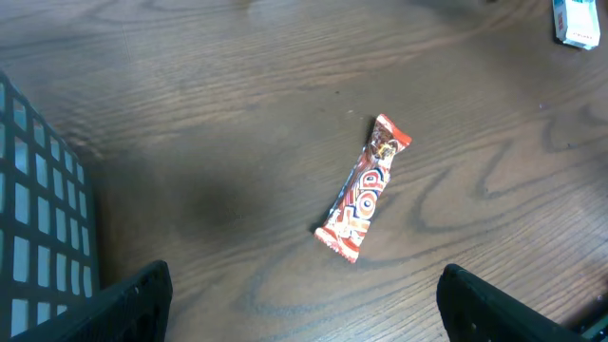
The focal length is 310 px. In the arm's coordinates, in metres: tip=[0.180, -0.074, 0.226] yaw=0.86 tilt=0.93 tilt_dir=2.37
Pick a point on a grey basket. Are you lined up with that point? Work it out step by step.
Grey basket: at (49, 267)
Where the gripper would land if lowered straight down: (284, 312)
Offset right in the picture: about -0.159 m
Offset up in the picture: about 0.020 m
Picture right, in the arm's axes = (cos(yaw), sin(yaw)) = (cos(0.86), sin(0.86)) = (0.652, 0.758)
Picture up, in the arm's axes = (-sin(yaw), cos(yaw)) = (-0.758, 0.652)
Move = offset right * picture right + offset up * picture up = -0.159 * (0.652, 0.758) + 0.020 * (-0.758, 0.652) = (-0.119, -0.107) m
New position = tip + move = (0.180, -0.074) + (-0.119, -0.107) = (0.061, -0.181) m
Distance to move = sqrt((-0.119)^2 + (-0.107)^2) = 0.160 m
Lined up (within 0.02 m)? 0.160 >= 0.02, so no
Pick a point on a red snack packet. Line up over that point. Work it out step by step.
Red snack packet: at (343, 231)
Where the gripper would land if lowered straight down: (284, 312)
Offset right in the picture: about 0.062 m
Offset up in the picture: about 0.083 m
Picture right, in the arm's axes = (cos(yaw), sin(yaw)) = (cos(0.86), sin(0.86)) = (0.652, 0.758)
Picture up, in the arm's axes = (-sin(yaw), cos(yaw)) = (-0.758, 0.652)
Move = offset right * picture right + offset up * picture up = 0.062 * (0.652, 0.758) + 0.083 * (-0.758, 0.652) = (-0.022, 0.101) m
New position = tip + move = (0.180, -0.074) + (-0.022, 0.101) = (0.158, 0.027) m
Distance to move = sqrt((-0.022)^2 + 0.101^2) = 0.103 m
Lined up before the move (within 0.02 m)? 0.103 >= 0.02, so no
